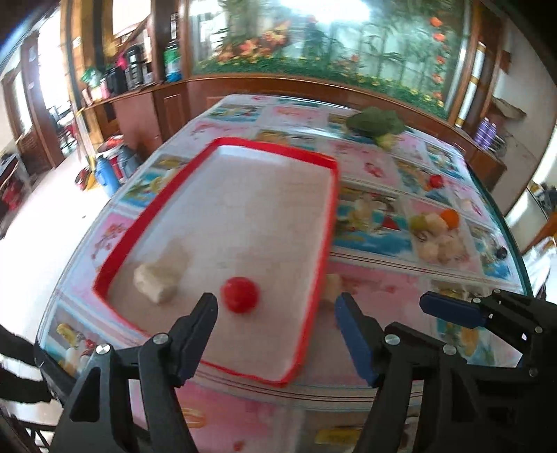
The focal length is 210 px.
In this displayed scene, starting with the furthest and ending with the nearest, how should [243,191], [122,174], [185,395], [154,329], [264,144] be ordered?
[122,174] > [264,144] > [243,191] > [154,329] > [185,395]

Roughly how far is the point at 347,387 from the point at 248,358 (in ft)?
0.285

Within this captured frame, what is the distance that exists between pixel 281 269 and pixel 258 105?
1.574 ft

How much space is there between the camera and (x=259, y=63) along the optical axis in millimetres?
942

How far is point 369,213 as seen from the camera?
10.52 inches

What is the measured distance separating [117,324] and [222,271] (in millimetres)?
124

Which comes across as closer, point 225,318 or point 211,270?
point 225,318

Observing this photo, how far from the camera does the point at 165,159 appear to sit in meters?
0.309

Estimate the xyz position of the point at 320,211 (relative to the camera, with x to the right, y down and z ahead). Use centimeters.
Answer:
(5.4, -3.5, 25.7)

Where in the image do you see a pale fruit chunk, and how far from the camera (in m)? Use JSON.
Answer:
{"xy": [157, 279], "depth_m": 0.162}

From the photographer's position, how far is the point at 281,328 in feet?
0.559

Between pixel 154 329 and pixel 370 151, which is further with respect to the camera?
pixel 370 151

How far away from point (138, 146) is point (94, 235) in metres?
1.518

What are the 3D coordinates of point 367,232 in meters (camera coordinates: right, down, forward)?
(0.113, -0.009, 0.246)

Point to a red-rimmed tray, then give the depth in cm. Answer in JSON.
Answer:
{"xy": [312, 306], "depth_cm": 15.8}

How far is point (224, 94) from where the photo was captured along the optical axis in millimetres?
1084

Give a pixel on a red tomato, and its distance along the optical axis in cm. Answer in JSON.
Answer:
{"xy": [241, 294], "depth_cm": 16.1}

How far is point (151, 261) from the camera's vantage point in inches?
7.83

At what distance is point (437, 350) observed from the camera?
0.067 m

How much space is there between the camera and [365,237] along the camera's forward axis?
0.793 ft
